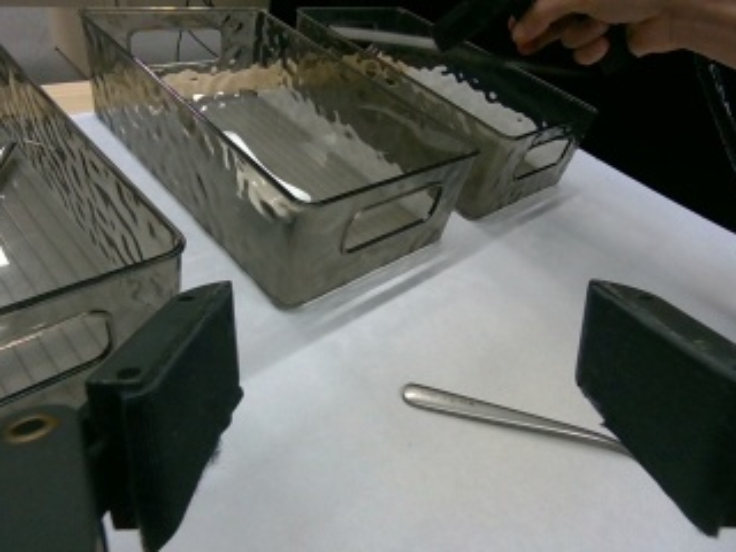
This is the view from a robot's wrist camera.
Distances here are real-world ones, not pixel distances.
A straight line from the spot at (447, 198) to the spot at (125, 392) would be 29.1cm long.
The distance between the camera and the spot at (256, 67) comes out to 46.8cm.
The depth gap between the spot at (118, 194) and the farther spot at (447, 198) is 10.5cm.
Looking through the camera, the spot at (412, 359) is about 28.4cm away.
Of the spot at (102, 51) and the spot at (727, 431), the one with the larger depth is the spot at (102, 51).
